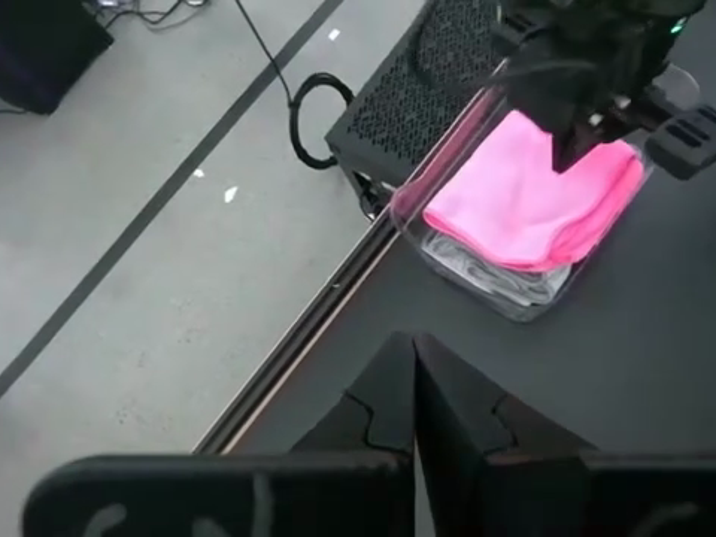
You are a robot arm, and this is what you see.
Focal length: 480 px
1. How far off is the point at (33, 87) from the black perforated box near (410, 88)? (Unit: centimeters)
180.5
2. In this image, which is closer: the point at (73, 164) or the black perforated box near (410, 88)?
black perforated box near (410, 88)
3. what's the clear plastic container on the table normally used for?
Holding or storing items.
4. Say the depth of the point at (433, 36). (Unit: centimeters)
97.9
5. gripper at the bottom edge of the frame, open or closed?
The gripper at the bottom edge is closed.
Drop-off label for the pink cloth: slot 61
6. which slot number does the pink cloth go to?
The pink cloth goes to slot 61.
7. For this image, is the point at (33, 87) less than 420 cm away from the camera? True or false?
True.
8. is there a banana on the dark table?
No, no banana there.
